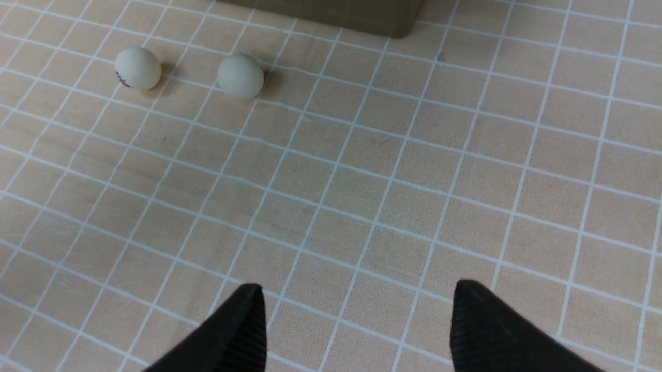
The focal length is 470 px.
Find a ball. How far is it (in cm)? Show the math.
Position in the image: (136, 62)
Edge pixels: (133, 88), (143, 47)
Size in the image = √((143 − 133)² + (88 − 47)²) = 42 px
Real size ≈ 3.8 cm
Distance = focal length × real size / size in the image = 470 × 3.8 / 42 = 42.5 cm
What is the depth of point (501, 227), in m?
0.348
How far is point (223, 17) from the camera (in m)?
0.467
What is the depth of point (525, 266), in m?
0.335
